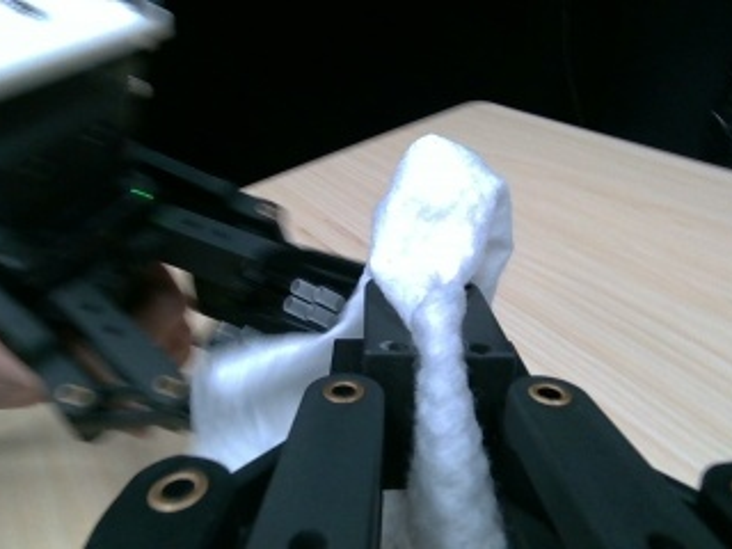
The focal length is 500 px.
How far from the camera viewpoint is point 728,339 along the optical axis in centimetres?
29.0

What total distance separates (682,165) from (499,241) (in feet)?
1.468

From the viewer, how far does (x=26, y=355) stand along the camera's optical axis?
0.412ft

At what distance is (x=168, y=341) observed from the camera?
18.8cm

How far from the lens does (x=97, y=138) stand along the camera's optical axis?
137mm

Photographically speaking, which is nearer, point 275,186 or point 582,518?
point 582,518

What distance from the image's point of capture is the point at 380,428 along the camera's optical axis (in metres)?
0.060

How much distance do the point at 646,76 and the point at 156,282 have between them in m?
1.364

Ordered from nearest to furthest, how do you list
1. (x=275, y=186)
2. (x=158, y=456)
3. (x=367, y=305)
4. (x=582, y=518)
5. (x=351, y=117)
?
1. (x=582, y=518)
2. (x=367, y=305)
3. (x=158, y=456)
4. (x=275, y=186)
5. (x=351, y=117)

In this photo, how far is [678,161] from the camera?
0.469 m

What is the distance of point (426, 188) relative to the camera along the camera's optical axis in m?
0.109

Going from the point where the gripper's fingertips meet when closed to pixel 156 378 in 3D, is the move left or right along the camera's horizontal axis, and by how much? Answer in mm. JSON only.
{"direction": "left", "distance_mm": 63}

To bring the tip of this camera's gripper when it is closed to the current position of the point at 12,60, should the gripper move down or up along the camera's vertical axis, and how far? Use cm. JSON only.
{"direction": "up", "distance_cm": 5.3}

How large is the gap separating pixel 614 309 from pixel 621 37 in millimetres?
1135

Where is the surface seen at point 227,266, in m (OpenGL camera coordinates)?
(-0.045, 0.003, -0.162)

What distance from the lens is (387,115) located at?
2.729 feet

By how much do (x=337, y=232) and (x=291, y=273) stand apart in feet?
0.883

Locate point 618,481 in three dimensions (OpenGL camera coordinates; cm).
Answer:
(2.6, -2.1, -5.1)

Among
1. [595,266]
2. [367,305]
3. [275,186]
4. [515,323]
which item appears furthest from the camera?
[275,186]

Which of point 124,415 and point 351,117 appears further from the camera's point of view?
point 351,117

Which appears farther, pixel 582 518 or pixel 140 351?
pixel 140 351

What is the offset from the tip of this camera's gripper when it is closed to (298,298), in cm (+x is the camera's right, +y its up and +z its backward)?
(-3.0, -0.1, -4.4)

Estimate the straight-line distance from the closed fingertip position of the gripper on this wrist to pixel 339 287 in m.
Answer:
0.047

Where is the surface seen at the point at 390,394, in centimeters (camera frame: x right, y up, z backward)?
(0.4, -1.8, -7.5)

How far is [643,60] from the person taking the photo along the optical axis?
46.77 inches

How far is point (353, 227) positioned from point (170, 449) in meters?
0.230

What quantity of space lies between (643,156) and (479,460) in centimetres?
50.2
